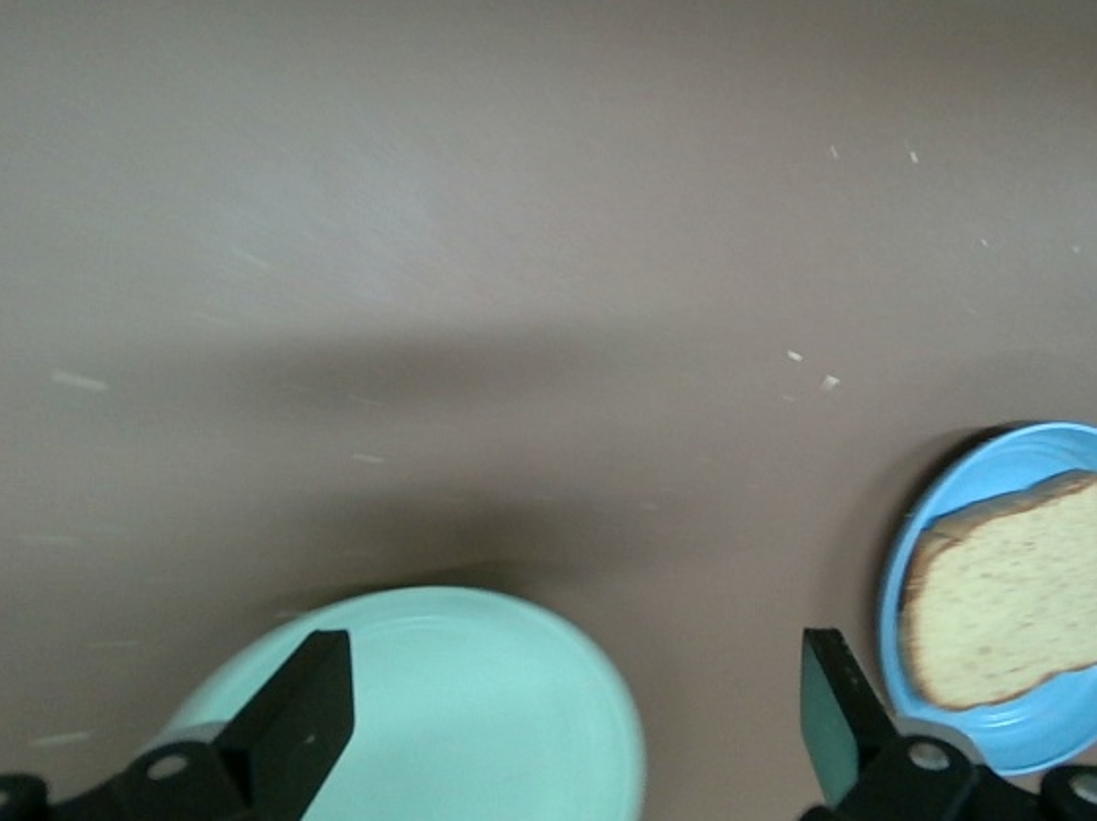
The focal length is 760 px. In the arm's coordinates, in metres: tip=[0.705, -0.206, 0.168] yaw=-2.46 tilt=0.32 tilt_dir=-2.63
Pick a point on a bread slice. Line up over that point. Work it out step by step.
Bread slice: pixel (1007, 580)
Spot straight below the gripper: (478, 452)
Error right in the picture ≈ 0.264 m
Error up in the picture ≈ -0.088 m
Picture right, in the arm's axes = (cos(yaw), sin(yaw)) = (cos(-2.46), sin(-2.46)) = (-0.777, -0.630)
Picture up, in the arm's axes = (-sin(yaw), cos(yaw)) = (0.630, -0.777)
Move = error right × picture right + error up × picture up = 0.264 × (-0.777, -0.630) + (-0.088) × (0.630, -0.777) = (-0.261, -0.098) m
Goal = tip + move = (0.705, -0.206) + (-0.261, -0.098) = (0.444, -0.304) m
Distance to move = √((-0.261)² + (-0.098)²) = 0.279 m
Lined up to begin with (within 0.02 m)? 0.279 ≥ 0.02, so no
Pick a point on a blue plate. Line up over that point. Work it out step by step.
Blue plate: pixel (1039, 731)
Spot straight below the gripper: (478, 452)
Error right in the picture ≈ 0.308 m
Error up in the picture ≈ -0.193 m
Picture right, in the arm's axes = (cos(yaw), sin(yaw)) = (cos(-2.46), sin(-2.46)) = (-0.777, -0.630)
Picture up, in the arm's axes = (-sin(yaw), cos(yaw)) = (0.630, -0.777)
Move = error right × picture right + error up × picture up = 0.308 × (-0.777, -0.630) + (-0.193) × (0.630, -0.777) = (-0.361, -0.044) m
Goal = tip + move = (0.705, -0.206) + (-0.361, -0.044) = (0.344, -0.250) m
Distance to move = √((-0.361)² + (-0.044)²) = 0.364 m
Lined up to begin with (within 0.02 m)? 0.364 ≥ 0.02, so no
